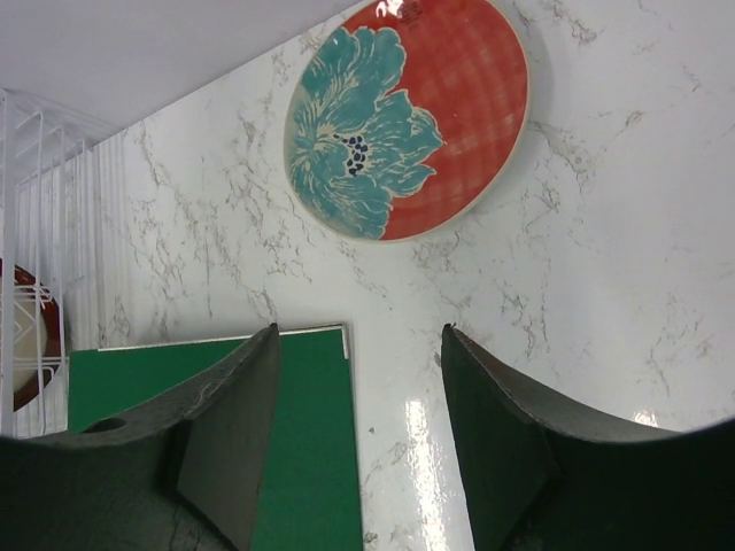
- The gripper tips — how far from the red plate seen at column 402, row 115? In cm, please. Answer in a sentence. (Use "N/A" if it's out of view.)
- I estimate 27.6 centimeters.
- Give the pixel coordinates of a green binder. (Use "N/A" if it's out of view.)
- column 311, row 460
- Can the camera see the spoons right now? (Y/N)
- N
